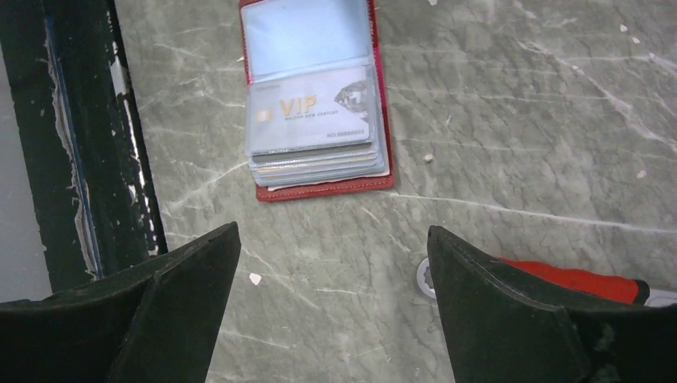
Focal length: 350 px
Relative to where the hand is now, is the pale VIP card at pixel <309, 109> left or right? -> left
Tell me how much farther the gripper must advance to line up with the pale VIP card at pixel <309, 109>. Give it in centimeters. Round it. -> 12 cm
